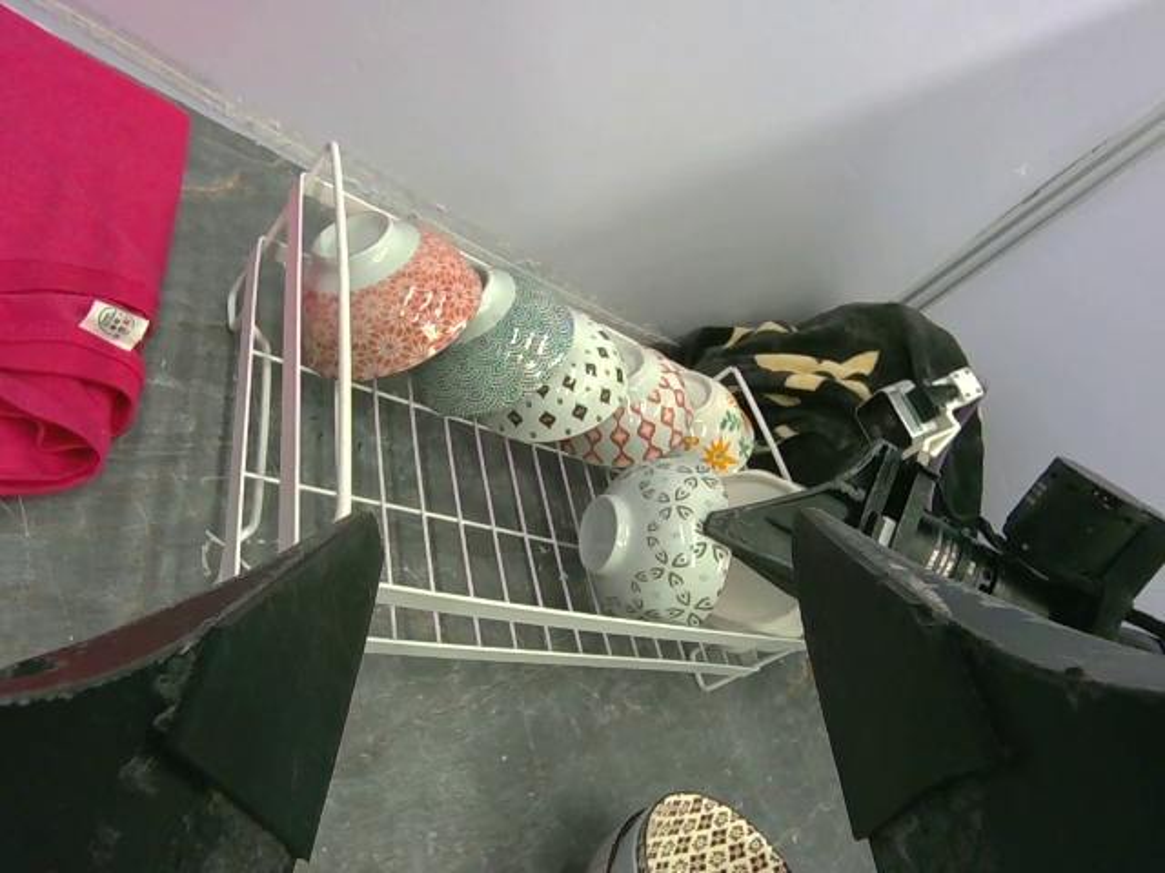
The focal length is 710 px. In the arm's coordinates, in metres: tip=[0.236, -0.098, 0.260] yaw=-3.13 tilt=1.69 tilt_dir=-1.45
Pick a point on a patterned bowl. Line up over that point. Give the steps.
Patterned bowl: pixel (483, 373)
Spot straight below the gripper: (149, 852)
Error right in the image ≈ 0.050 m
Error up in the image ≈ 0.249 m
Image right, in the arm's axes = (cos(yaw), sin(yaw)) = (cos(-3.13), sin(-3.13)) = (-1.000, -0.012)
Image up, in the arm's axes = (-sin(yaw), cos(yaw)) = (0.012, -1.000)
Move = error right * image right + error up * image up = 0.050 * (-1.000, -0.012) + 0.249 * (0.012, -1.000) = (-0.047, -0.250) m
Target = tip + move = (0.236, -0.098) + (-0.047, -0.250) = (0.189, -0.348) m
Length of the move = sqrt((-0.047)^2 + (-0.250)^2) = 0.254 m
Lined up before moving (within 0.02 m)? 0.254 >= 0.02, so no
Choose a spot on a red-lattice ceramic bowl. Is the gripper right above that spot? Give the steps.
Red-lattice ceramic bowl: pixel (414, 286)
Spot straight below the gripper: (149, 852)
Error right in the image ≈ -0.015 m (as if seen from straight overhead; perspective puts the point's pixel right of the landing spot)
Error up in the image ≈ 0.242 m
Image right, in the arm's axes = (cos(yaw), sin(yaw)) = (cos(-3.13), sin(-3.13)) = (-1.000, -0.012)
Image up, in the arm's axes = (-sin(yaw), cos(yaw)) = (0.012, -1.000)
Move = error right * image right + error up * image up = -0.015 * (-1.000, -0.012) + 0.242 * (0.012, -1.000) = (0.018, -0.242) m
Target = tip + move = (0.236, -0.098) + (0.018, -0.242) = (0.254, -0.340) m
Length of the move = sqrt(0.018^2 + (-0.242)^2) = 0.243 m
Lined up (within 0.02 m)? 0.243 >= 0.02, so no
